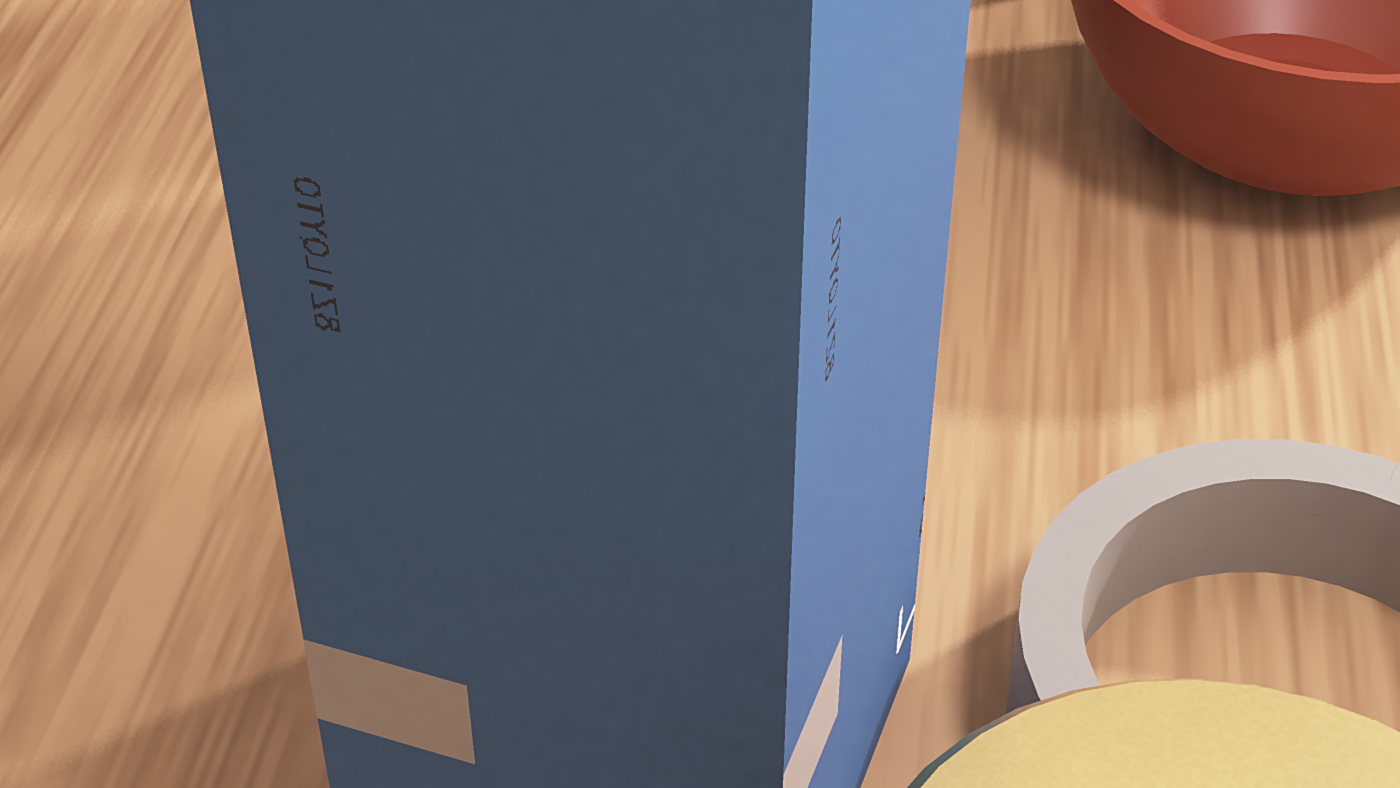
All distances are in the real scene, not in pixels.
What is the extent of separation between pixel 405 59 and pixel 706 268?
1.60 inches

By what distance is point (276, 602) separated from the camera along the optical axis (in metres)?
0.408

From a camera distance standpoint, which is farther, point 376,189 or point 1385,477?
point 1385,477

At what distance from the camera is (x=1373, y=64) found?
530mm

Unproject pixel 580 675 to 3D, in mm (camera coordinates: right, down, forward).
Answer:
(-16, 39, 306)

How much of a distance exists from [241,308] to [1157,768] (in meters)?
0.274

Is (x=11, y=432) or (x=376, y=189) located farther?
(x=11, y=432)

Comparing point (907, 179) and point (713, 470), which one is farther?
point (907, 179)

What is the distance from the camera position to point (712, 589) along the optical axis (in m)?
0.285

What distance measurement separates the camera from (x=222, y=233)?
49.0cm

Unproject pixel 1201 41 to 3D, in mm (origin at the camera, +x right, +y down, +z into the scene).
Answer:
(102, -72, 454)

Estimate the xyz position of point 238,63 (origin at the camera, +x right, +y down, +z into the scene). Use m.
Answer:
(-0.053, -0.038, 0.255)

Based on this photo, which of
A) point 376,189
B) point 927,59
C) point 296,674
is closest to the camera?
point 376,189

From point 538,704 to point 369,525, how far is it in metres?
0.036

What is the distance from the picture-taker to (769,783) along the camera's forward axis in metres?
0.307

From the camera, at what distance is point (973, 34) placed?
549 mm

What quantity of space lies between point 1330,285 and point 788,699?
0.744 feet

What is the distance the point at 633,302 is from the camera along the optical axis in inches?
10.16

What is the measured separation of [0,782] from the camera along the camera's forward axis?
377 mm

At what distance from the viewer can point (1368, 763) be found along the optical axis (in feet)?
0.813

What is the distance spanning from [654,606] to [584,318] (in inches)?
1.86

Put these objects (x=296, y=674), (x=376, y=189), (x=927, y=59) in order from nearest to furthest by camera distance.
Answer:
(x=376, y=189), (x=927, y=59), (x=296, y=674)

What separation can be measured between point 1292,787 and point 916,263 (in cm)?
9.7
